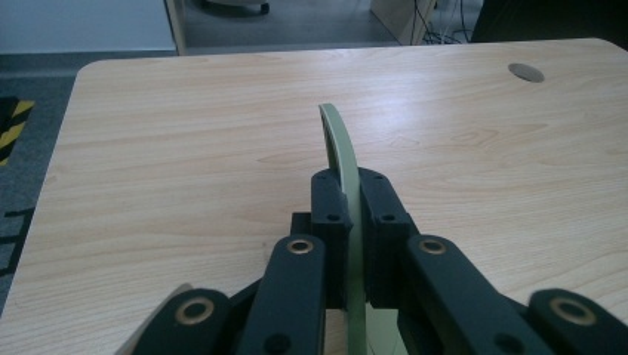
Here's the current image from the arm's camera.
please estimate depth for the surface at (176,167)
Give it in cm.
About 26.3cm

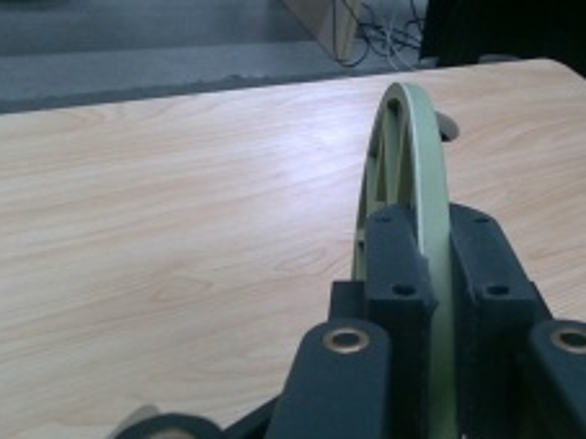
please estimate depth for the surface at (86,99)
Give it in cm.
About 142.5cm

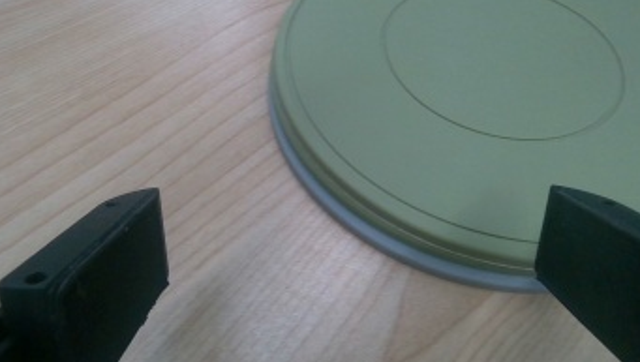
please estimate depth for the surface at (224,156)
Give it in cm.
About 13.9cm

